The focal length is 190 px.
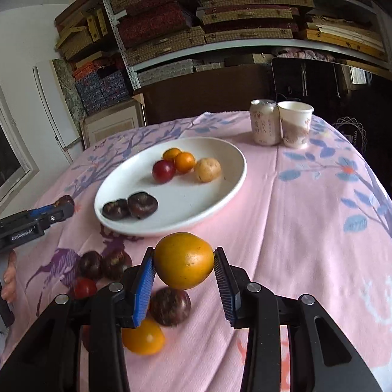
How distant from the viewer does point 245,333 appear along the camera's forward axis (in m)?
0.126

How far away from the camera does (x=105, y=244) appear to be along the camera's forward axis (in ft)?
0.812

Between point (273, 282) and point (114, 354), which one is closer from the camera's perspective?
point (114, 354)

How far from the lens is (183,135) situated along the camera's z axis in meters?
0.485

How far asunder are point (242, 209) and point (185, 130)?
33.8 cm

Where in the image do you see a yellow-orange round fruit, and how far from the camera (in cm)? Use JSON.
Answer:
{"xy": [183, 260], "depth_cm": 9.6}

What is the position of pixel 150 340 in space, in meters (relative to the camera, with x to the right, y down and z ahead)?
(-0.036, 0.118, 0.115)

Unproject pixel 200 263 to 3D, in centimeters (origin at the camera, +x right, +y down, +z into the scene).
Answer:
(0.3, 3.7, 9.8)

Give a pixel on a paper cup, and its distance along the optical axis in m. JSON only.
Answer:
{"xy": [295, 124], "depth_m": 0.293}

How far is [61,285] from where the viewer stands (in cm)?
19.8

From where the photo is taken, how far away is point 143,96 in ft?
3.681

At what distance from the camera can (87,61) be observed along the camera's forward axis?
1.066 metres

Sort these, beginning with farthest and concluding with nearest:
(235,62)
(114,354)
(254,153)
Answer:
(235,62) > (254,153) > (114,354)

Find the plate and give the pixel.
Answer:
(215,199)

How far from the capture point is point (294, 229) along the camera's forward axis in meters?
0.194

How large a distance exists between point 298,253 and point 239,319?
0.143 metres

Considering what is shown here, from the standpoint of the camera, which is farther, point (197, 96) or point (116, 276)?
point (197, 96)

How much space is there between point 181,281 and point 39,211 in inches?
9.82

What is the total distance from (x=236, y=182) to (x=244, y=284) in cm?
18.6

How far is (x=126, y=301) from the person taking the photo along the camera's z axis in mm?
66
